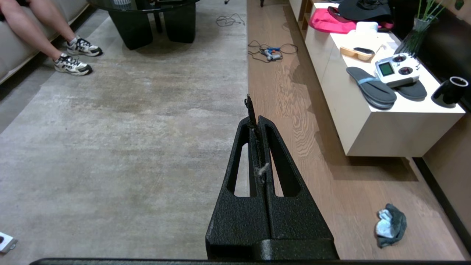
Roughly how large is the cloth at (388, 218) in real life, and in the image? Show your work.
Actual size ≈ 17.1 cm
Opposite edges: (386, 204), (394, 243)
Size in pixels = √((394 − 386)² + (243 − 204)²) = 40 px
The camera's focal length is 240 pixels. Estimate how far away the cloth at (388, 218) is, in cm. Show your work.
Distance = focal length × actual size ÷ size in pixels = 240 × 17.1 ÷ 40 = 102.6 cm
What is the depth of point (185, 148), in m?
1.311
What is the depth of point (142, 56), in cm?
192.1
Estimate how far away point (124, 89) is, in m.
1.640
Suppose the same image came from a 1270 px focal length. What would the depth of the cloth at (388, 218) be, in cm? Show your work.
Distance = focal length × actual size ÷ size in pixels = 1270 × 17.1 ÷ 40 = 542.9 cm
